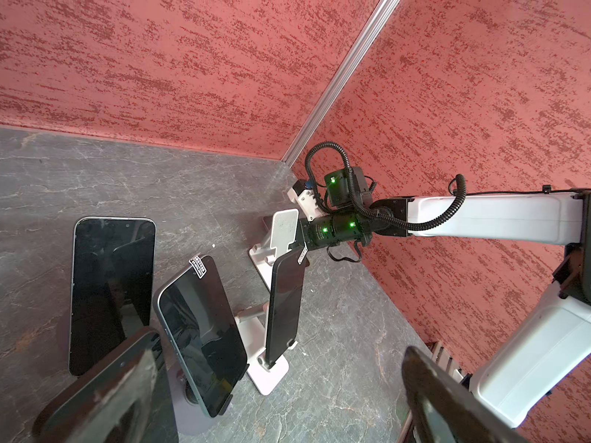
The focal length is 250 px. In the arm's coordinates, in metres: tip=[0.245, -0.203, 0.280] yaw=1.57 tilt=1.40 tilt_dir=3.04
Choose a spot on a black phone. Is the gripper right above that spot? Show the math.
Black phone: pixel (290, 265)
Going straight down, the gripper lands: below the image
Error right in the image ≈ 0.086 m
Error up in the image ≈ 0.174 m
Image right, in the arm's axes = (cos(yaw), sin(yaw)) = (cos(1.57), sin(1.57)) = (0.001, 1.000)
Image up, in the arm's axes = (-sin(yaw), cos(yaw)) = (-1.000, 0.001)
Move = error right × image right + error up × image up = 0.086 × (0.001, 1.000) + 0.174 × (-1.000, 0.001) = (-0.174, 0.086) m
Goal = tip + move = (0.245, -0.203) + (-0.174, 0.086) = (0.071, -0.117) m
Length of the move = √((-0.174)² + 0.086²) = 0.194 m
Lined up (within 0.02 m)? 0.194 ≥ 0.02, so no
